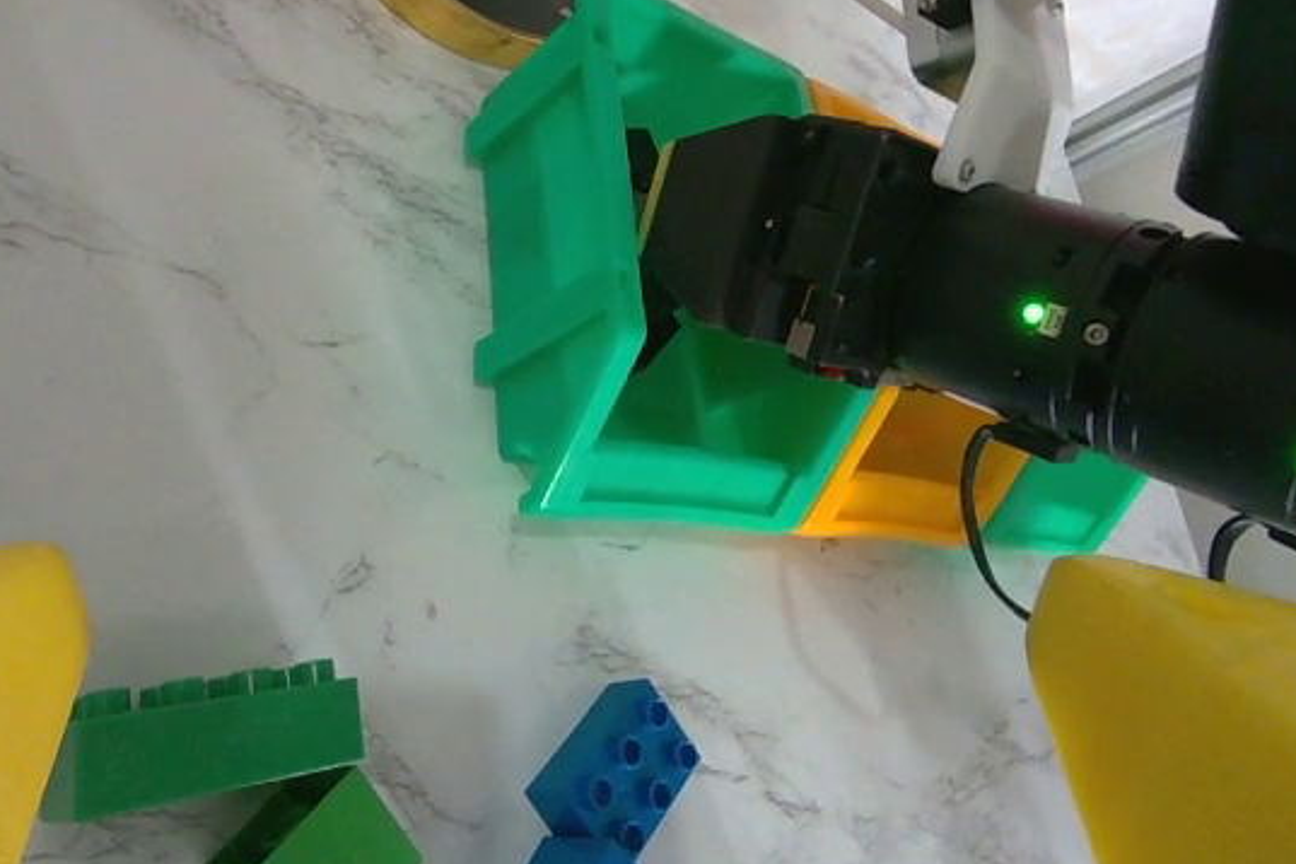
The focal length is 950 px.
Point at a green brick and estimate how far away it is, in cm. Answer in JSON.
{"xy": [213, 744], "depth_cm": 20.3}
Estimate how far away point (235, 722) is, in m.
0.21
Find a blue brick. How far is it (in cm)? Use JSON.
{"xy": [614, 763], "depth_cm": 27.6}
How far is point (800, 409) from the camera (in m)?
0.34
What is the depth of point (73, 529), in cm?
23.1
